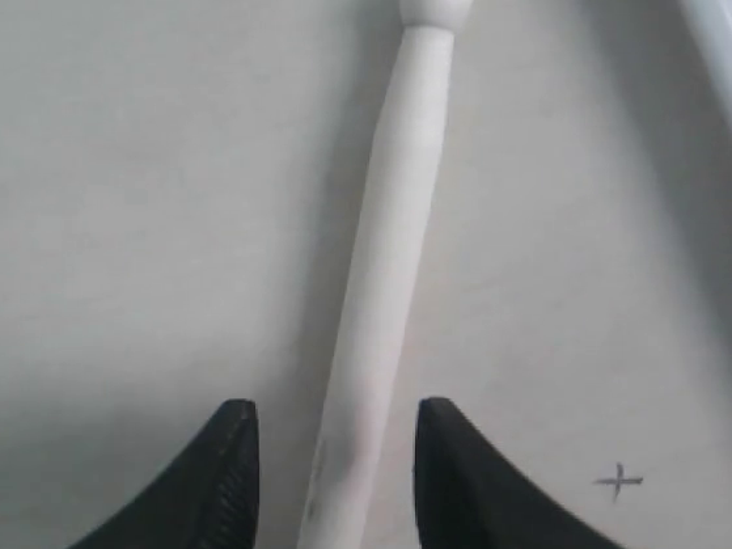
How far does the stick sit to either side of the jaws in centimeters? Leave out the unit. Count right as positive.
+1.2

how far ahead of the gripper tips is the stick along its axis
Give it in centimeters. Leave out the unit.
2.9

